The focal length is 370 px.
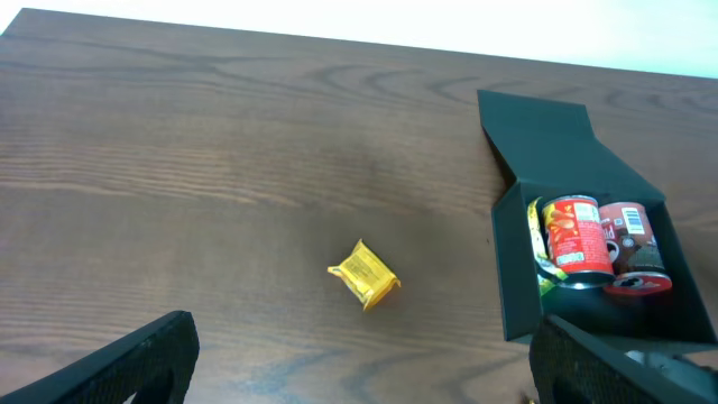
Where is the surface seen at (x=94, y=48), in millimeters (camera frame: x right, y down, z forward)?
(-440, -253, 594)

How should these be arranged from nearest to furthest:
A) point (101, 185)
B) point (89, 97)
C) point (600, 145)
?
point (101, 185) → point (89, 97) → point (600, 145)

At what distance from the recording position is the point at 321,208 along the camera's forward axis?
49.6cm

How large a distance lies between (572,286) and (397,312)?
0.223 metres

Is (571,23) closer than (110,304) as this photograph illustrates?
No

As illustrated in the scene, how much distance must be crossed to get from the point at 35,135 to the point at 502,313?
675 mm

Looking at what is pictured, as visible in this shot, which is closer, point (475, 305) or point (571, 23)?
point (475, 305)

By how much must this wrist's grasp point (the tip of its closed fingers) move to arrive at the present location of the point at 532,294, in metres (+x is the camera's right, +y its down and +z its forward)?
(0.189, 0.068, 0.305)

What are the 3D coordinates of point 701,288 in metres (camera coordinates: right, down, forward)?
(0.469, 0.119, 0.498)

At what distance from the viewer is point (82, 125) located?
0.521 m

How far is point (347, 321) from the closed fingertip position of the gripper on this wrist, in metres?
0.350

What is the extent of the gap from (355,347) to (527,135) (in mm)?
416

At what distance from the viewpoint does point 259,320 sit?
1.377 feet

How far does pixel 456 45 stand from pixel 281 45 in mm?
323

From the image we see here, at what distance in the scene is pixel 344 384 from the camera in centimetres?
39.7

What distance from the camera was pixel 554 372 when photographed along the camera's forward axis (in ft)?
0.276

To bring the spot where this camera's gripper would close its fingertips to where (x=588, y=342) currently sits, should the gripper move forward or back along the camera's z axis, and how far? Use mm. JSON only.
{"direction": "back", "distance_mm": 21}

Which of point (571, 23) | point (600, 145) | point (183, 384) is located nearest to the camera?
point (183, 384)

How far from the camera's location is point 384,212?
50.3 cm

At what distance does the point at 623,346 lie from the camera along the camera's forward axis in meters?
0.426

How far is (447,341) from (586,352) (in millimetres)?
385

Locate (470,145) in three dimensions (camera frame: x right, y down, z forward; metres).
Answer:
(0.172, -0.090, 0.576)

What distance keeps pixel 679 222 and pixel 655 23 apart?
14.45 inches

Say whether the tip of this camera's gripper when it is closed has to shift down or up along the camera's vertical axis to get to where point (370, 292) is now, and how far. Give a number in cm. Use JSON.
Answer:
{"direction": "down", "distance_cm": 7.0}

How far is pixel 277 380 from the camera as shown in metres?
0.392

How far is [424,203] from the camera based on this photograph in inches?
20.36

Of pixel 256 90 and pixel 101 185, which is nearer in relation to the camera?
pixel 101 185
